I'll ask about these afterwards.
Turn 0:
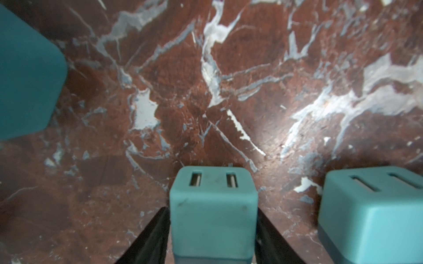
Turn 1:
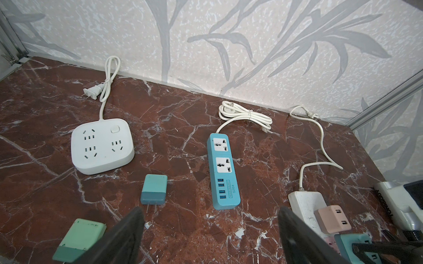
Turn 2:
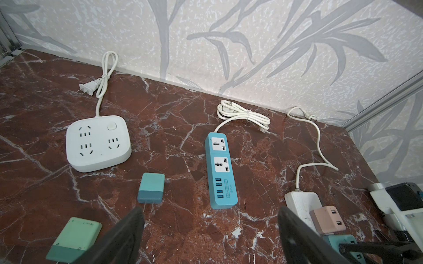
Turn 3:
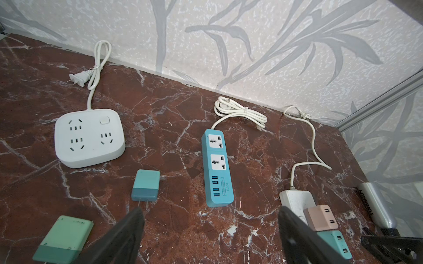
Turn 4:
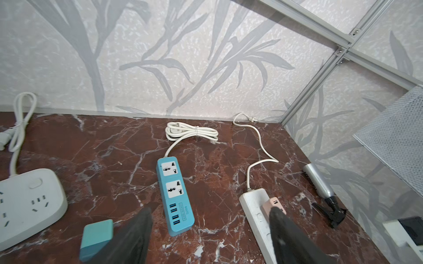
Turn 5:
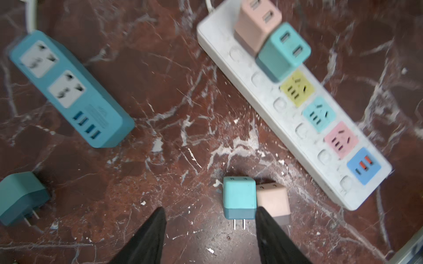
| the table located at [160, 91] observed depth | 0.218 metres |
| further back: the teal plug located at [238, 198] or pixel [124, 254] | the teal plug located at [238, 198] |
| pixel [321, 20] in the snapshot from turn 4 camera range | 0.449 metres |
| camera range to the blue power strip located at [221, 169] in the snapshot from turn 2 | 0.324 metres |
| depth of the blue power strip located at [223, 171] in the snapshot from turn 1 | 0.322 metres |
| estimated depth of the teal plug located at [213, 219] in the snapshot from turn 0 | 0.065 metres |
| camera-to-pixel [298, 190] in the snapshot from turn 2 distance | 0.371 metres |
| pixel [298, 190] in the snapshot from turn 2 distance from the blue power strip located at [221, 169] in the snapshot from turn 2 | 0.211 metres |
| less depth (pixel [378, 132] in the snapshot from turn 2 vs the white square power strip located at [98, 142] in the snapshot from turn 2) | the white square power strip located at [98, 142] in the snapshot from turn 2 |
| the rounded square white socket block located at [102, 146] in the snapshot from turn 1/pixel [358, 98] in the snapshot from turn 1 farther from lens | pixel [358, 98] in the snapshot from turn 1 |
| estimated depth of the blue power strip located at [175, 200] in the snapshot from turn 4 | 0.319 metres |
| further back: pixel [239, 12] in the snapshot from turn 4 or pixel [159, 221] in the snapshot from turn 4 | pixel [239, 12] in the snapshot from turn 4 |
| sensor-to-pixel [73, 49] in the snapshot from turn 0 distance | 0.072 metres |
